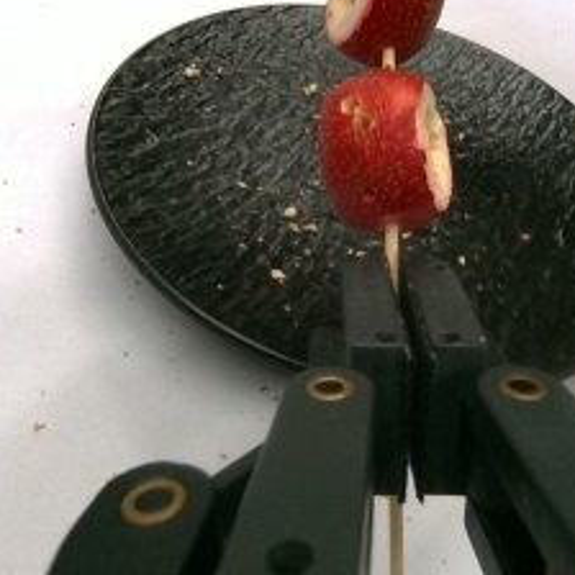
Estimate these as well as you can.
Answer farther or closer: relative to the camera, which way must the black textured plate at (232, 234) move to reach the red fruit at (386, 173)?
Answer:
closer
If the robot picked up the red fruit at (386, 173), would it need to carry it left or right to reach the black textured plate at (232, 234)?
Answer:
left
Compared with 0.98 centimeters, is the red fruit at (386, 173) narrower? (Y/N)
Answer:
N
